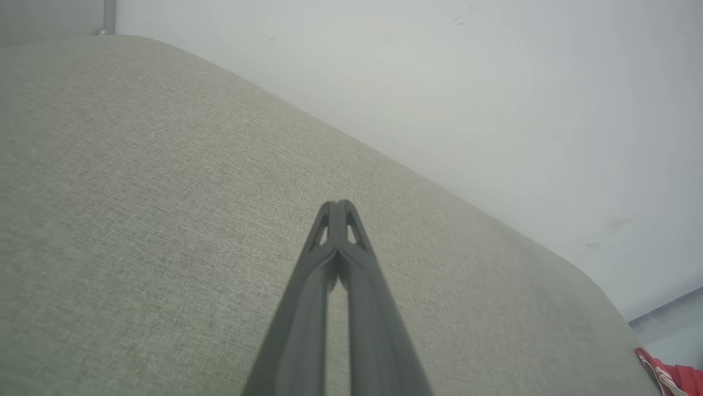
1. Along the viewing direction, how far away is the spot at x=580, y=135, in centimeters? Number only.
62.3
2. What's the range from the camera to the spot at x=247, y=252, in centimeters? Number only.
20.9
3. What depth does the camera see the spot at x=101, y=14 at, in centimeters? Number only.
54.8
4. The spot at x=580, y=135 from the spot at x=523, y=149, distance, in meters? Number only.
0.130
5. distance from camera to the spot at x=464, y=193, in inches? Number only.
29.1
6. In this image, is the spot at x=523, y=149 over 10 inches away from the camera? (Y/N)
Y.
